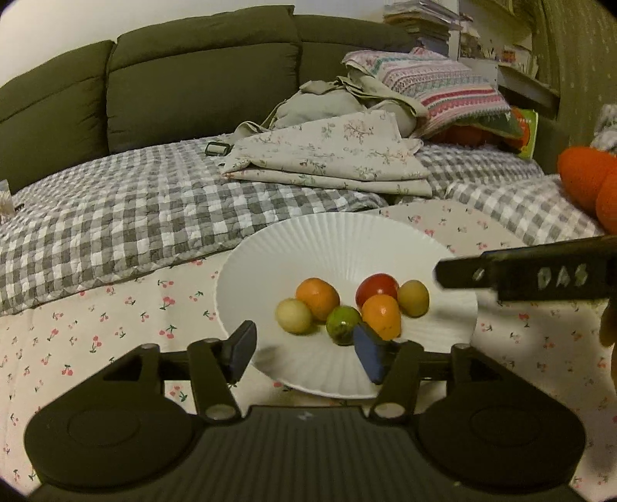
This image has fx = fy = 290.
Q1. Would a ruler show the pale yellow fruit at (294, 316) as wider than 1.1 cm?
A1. yes

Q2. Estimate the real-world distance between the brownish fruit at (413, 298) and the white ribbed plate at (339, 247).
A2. About 11 cm.

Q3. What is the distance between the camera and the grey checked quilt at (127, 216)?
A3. Its depth is about 30 cm.

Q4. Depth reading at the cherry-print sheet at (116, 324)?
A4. It's about 23 cm away.

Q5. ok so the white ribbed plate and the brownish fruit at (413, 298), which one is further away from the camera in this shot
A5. I'd go with the white ribbed plate.

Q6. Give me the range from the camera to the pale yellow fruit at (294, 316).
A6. About 21 cm from the camera.

